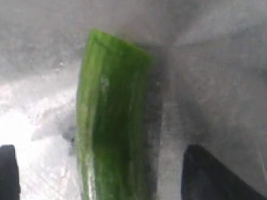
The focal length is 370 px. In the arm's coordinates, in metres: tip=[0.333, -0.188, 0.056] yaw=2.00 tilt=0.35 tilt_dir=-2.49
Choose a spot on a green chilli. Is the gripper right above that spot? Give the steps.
Green chilli: at (115, 150)
Going straight down, the gripper lands at: (101, 169)
Offset right in the image ≈ 0.004 m
Offset up in the image ≈ 0.007 m
Image right, in the arm's axes = (cos(yaw), sin(yaw)) = (cos(2.00), sin(2.00)) = (-0.416, 0.909)
Image up, in the arm's axes = (-sin(yaw), cos(yaw)) = (-0.909, -0.416)
Move = offset right × image right + offset up × image up = 0.004 × (-0.416, 0.909) + 0.007 × (-0.909, -0.416) = (-0.008, 0.001) m
Goal = tip + move = (0.333, -0.188) + (-0.008, 0.001) = (0.325, -0.187) m
Length of the move = √((-0.008)² + 0.001²) = 0.008 m
Lined up (within 0.02 m)? 0.008 < 0.02, so yes
